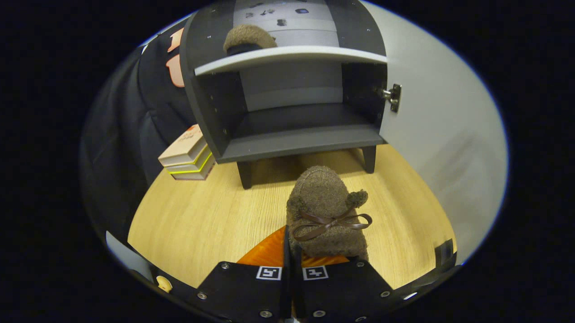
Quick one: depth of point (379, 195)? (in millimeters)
257 mm
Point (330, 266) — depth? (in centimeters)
6.2 cm
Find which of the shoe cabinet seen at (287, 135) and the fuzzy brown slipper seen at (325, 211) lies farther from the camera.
The shoe cabinet
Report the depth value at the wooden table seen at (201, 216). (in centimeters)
28.1 cm
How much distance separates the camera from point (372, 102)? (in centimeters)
25.6 cm
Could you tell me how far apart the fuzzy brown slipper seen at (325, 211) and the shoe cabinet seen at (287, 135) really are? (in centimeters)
19.3 cm
